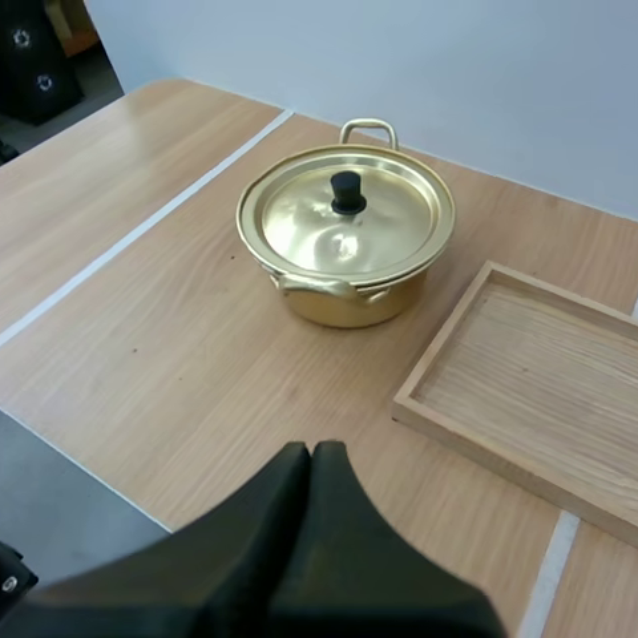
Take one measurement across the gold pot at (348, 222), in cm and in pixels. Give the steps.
True size: about 16.3 cm
Edge pixels: (302, 153), (409, 305)
Size in the image = sqrt((409 - 302)^2 + (305 - 153)^2) = 186 px
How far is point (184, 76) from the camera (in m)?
0.698
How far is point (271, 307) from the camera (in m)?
0.439
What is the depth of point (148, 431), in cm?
36.6
